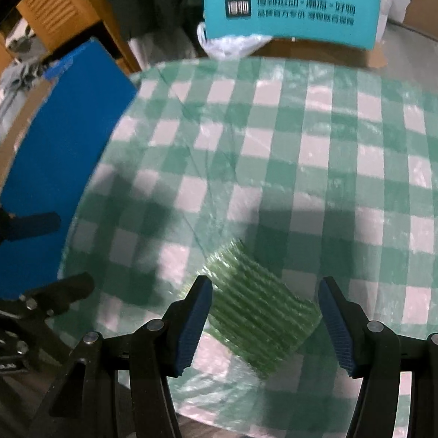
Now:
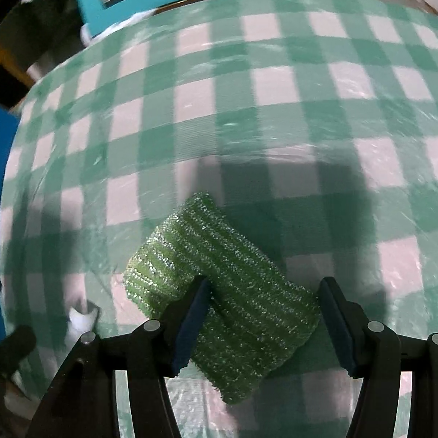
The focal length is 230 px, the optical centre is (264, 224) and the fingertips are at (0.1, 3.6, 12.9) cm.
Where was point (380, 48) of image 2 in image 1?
out of view
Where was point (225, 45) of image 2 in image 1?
[342, 113]
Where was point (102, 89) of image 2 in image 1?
[235, 106]
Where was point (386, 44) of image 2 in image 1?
out of view
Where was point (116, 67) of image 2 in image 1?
[250, 92]
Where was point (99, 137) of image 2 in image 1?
[230, 147]
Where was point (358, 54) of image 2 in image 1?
[429, 150]
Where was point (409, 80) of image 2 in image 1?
out of view
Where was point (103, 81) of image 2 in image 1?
[235, 99]
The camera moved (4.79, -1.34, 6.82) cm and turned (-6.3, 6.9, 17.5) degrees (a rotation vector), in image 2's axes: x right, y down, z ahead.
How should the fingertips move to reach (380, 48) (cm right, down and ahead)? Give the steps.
Same point in image 1: out of view, so can't triangulate
Depth by eye ≈ 13.8 cm
Right of the camera ≈ 10.1 cm
Down from the camera ≈ -15.5 cm
Offset = (right, down, depth) - fingertips = (10.1, -15.5, 13.8) - (0.1, 3.6, 12.9) = (10.0, -19.1, 0.9) cm
Is that point where the fingertips would close? no
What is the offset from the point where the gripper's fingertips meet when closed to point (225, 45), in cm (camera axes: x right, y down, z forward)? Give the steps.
Same point in image 1: (342, 113)
Lens distortion: too large to triangulate
Depth by eye ≈ 14.5 cm
Right of the camera ≈ -3.2 cm
Down from the camera ≈ -14.8 cm
Offset = (right, down, depth) - fingertips = (-3.2, -14.8, 14.5) - (0.1, 3.6, 12.9) = (-3.3, -18.4, 1.6) cm
Is that point where the fingertips would close? no
